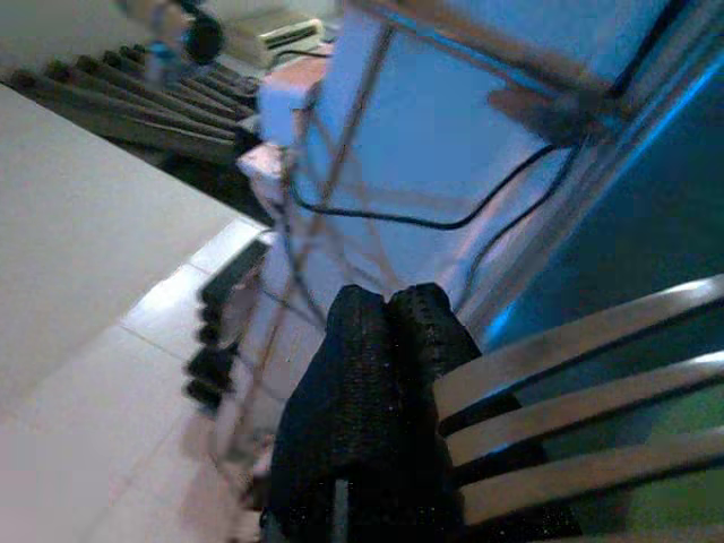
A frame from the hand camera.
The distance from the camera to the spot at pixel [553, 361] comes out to 6.2 cm.
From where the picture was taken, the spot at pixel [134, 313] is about 103.6 cm away.
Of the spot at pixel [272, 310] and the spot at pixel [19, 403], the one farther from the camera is the spot at pixel [19, 403].
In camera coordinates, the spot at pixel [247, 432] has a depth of 83.9 cm.
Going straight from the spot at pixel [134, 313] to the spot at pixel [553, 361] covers 112.7 cm.
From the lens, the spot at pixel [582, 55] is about 33.8 cm away.
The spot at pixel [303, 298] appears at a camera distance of 57.4 cm.
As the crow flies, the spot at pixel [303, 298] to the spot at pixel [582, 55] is 39.5 cm.
